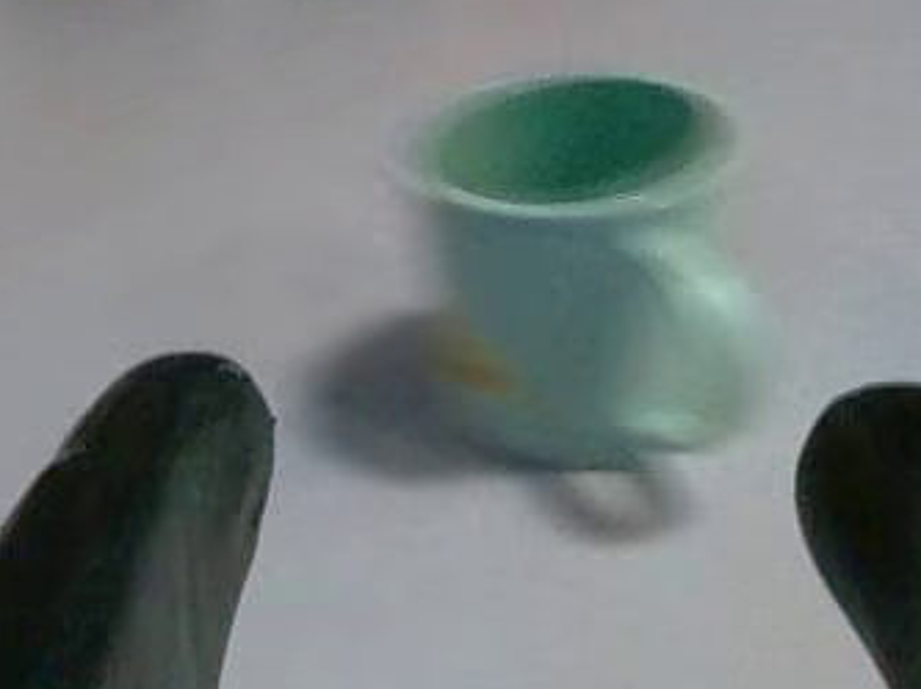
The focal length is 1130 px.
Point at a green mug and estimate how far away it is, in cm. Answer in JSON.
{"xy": [584, 261], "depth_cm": 25.1}
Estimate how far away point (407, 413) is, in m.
0.314
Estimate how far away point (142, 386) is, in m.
0.092
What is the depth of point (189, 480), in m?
0.082
